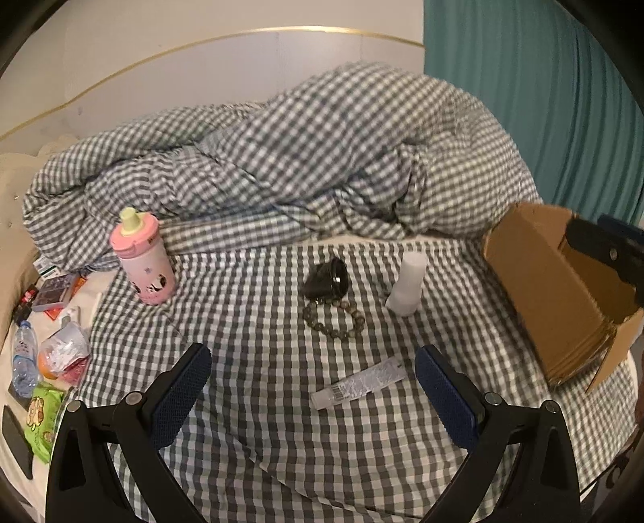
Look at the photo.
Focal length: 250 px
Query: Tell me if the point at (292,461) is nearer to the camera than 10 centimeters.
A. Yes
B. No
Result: B. No
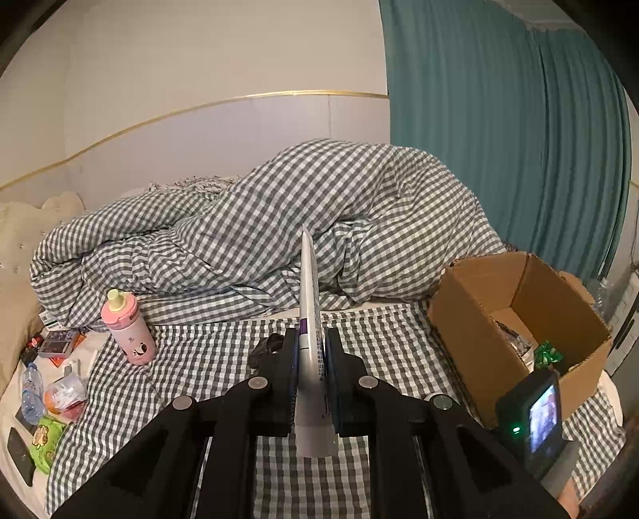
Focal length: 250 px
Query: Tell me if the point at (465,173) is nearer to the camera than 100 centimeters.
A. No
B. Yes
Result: A. No
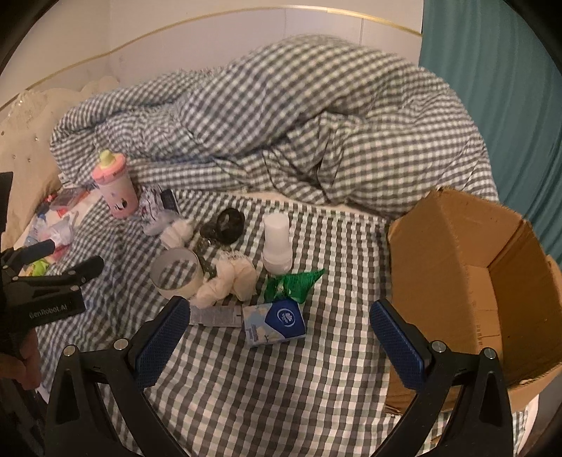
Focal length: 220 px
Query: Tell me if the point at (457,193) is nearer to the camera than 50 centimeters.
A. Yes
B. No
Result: A. Yes
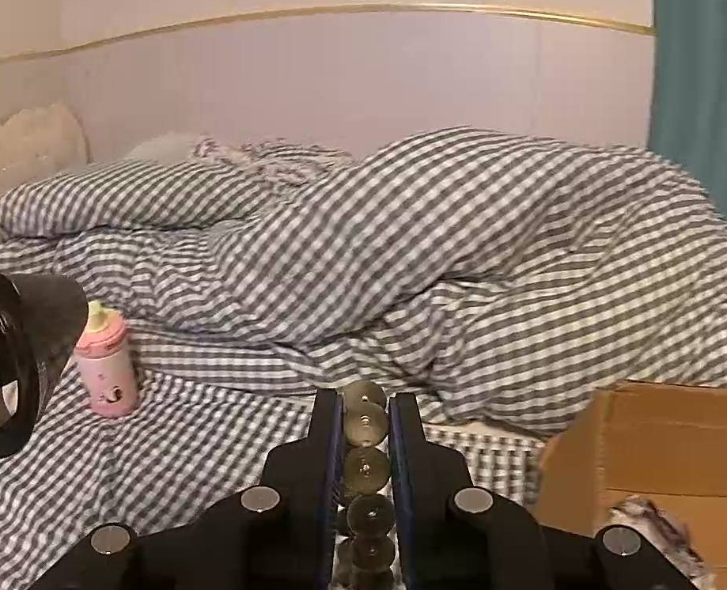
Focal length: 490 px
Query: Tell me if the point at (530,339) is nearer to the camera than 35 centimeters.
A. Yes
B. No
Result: B. No
